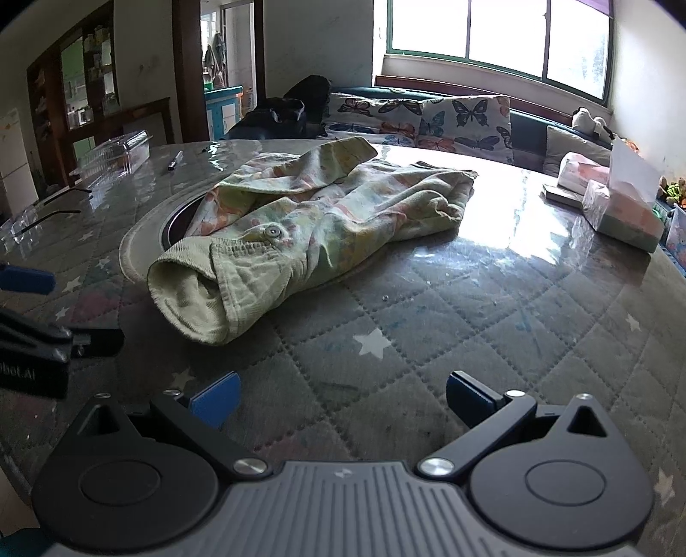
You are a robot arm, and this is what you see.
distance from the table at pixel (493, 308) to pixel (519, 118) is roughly 200.5 centimetres
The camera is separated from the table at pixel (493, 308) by 21.8 centimetres.
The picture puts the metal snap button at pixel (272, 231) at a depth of 28.3 centimetres.
